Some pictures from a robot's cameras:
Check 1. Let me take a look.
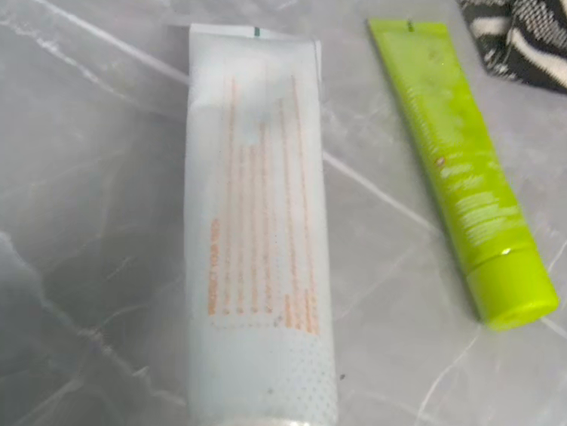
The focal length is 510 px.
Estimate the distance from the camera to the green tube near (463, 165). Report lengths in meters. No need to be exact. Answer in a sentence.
The camera is separated from the green tube near (463, 165) by 0.22 meters.
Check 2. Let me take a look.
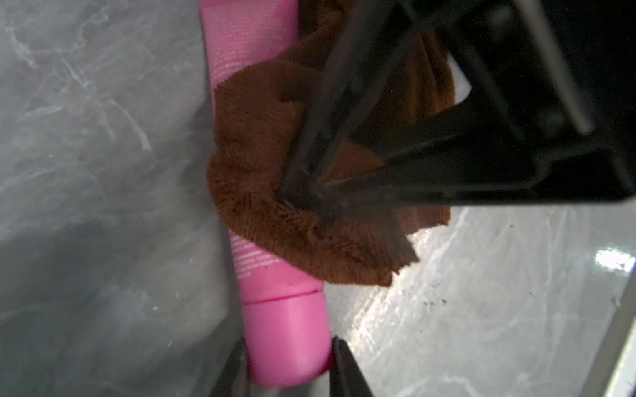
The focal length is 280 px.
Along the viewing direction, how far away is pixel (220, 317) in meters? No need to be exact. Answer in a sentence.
The camera depth at pixel (220, 317) is 0.11 meters.
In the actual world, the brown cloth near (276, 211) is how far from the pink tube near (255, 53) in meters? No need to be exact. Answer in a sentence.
Going straight from the brown cloth near (276, 211) to the pink tube near (255, 53) covers 0.06 meters.
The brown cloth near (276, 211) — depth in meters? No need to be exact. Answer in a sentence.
From the look of it, the brown cloth near (276, 211) is 0.09 meters from the camera.
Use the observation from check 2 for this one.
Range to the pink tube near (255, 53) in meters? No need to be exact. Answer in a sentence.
The distance between the lens and the pink tube near (255, 53) is 0.11 meters.
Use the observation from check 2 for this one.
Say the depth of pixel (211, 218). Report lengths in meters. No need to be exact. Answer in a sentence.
Pixel (211, 218) has a depth from the camera of 0.11 meters.
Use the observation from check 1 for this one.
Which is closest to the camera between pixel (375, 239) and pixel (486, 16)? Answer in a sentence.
Of pixel (375, 239) and pixel (486, 16), nearest the camera position is pixel (375, 239).
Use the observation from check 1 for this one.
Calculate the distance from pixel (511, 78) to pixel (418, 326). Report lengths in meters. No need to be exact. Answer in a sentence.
The Euclidean distance from pixel (511, 78) to pixel (418, 326) measures 0.16 meters.
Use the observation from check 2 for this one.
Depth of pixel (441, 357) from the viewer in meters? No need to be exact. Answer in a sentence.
Seen from the camera, pixel (441, 357) lies at a depth of 0.12 meters.
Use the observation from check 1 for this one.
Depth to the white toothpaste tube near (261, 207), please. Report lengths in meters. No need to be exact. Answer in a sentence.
The z-distance from the camera to the white toothpaste tube near (261, 207) is 0.12 meters.
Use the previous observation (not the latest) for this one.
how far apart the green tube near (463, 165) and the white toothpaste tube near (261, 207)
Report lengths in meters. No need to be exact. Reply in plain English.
Straight-line distance, the green tube near (463, 165) to the white toothpaste tube near (261, 207): 0.13 meters.
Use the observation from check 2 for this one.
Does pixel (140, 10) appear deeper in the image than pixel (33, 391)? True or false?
true
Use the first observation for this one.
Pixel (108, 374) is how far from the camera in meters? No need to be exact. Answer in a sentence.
Pixel (108, 374) sits 0.16 meters from the camera.
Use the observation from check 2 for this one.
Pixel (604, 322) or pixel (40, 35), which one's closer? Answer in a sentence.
Of pixel (40, 35) and pixel (604, 322), the one in front from the camera's view is pixel (40, 35).
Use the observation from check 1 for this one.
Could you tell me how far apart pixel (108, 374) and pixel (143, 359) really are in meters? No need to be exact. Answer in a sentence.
The straight-line distance between pixel (108, 374) and pixel (143, 359) is 0.01 meters.
